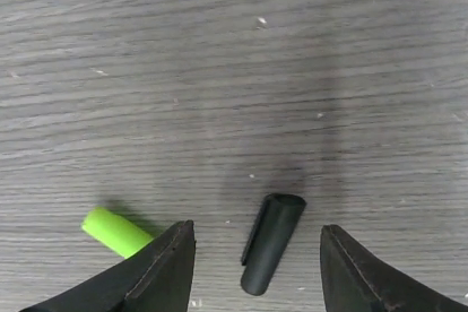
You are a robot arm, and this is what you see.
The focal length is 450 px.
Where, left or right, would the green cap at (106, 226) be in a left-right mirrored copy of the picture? right
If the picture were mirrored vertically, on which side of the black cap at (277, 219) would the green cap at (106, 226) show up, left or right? left
